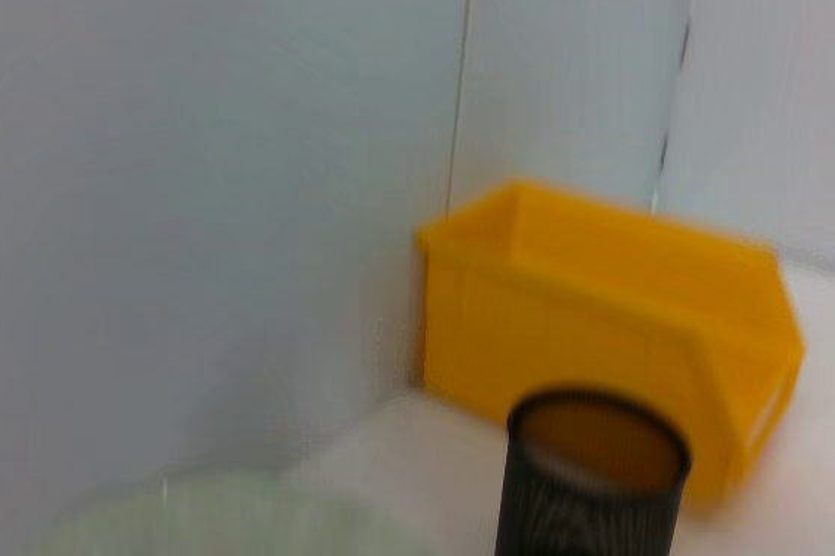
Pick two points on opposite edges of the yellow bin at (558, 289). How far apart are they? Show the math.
Actual size ≈ 23.3 cm
Edges: (426, 293), (791, 393)
Size in pixels = √((791 - 426)² + (393 - 293)²) = 378 px
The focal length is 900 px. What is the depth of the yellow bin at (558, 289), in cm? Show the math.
Distance from the camera = focal length × actual size / size in pixels = 900 × 23.3 / 378 = 55.5 cm
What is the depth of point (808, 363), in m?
0.631
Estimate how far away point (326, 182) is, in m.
0.503
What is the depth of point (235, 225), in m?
0.455
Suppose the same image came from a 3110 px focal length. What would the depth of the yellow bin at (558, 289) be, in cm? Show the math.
Distance from the camera = focal length × actual size / size in pixels = 3110 × 23.3 / 378 = 191.7 cm
